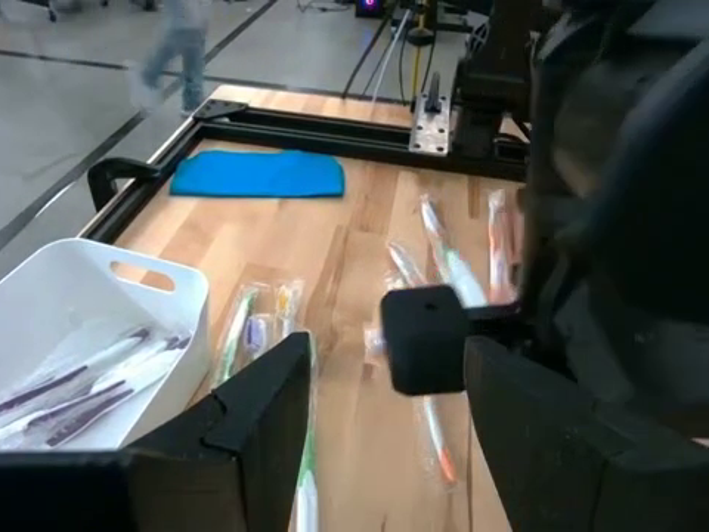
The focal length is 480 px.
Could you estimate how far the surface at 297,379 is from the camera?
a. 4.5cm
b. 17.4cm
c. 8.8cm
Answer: c
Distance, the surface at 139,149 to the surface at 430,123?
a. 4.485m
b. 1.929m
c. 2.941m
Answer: b
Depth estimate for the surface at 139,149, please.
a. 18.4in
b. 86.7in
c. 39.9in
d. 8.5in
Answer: b
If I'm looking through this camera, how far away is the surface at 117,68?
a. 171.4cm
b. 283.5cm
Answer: b
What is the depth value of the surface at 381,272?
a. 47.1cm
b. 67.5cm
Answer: a
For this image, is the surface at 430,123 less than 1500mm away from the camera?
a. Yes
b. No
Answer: a
